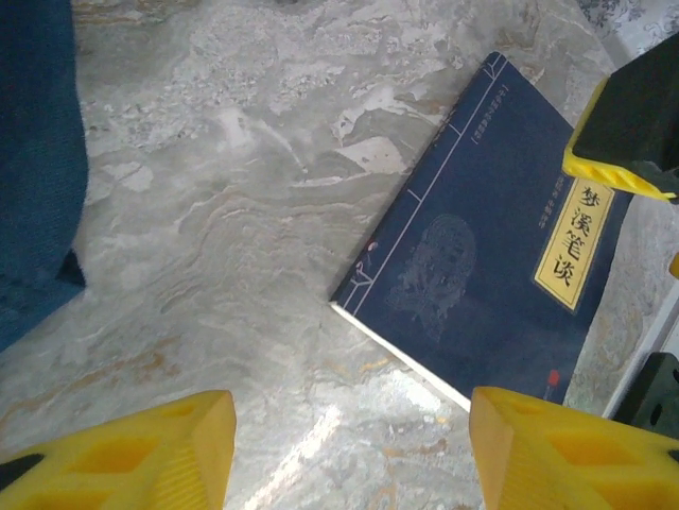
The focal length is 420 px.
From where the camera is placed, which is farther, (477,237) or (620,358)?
(620,358)

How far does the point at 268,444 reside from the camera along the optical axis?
0.16 m

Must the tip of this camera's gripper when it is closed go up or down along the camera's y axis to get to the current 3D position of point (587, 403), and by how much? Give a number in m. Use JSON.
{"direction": "down", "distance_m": 0.051}

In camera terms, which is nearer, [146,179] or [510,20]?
[146,179]

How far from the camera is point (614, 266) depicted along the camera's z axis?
0.897 ft

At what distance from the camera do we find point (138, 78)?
0.17 meters

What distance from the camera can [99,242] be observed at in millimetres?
150

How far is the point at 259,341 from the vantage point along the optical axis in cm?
16.9

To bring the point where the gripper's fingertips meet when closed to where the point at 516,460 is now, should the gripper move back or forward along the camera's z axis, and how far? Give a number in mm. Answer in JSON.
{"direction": "back", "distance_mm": 24}

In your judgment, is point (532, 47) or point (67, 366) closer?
point (67, 366)

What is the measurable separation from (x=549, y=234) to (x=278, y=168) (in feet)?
0.51

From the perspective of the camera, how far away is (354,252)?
0.635 feet

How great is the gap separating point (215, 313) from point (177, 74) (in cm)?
10.1

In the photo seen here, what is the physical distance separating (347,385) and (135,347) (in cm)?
8.6

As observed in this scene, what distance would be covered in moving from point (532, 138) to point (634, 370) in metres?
0.16

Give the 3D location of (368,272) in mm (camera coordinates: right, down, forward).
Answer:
(11, 8, 186)

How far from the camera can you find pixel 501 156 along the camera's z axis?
0.23 m

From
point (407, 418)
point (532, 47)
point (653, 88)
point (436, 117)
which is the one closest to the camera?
point (653, 88)

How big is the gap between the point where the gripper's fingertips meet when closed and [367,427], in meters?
0.10

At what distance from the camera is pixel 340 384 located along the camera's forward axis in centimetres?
18.0

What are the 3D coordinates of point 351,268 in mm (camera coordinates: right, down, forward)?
(3, 6, 189)

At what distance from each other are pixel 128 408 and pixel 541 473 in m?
0.14

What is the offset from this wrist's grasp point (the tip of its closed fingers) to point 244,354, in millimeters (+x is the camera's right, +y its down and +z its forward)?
(-41, 4, 73)

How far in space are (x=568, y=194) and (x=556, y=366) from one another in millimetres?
101

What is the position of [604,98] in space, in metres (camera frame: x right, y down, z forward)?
(0.098, -0.059, 0.156)

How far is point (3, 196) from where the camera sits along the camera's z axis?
0.11 metres

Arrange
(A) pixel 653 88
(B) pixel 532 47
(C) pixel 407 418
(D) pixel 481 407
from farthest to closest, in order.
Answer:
(B) pixel 532 47
(C) pixel 407 418
(A) pixel 653 88
(D) pixel 481 407
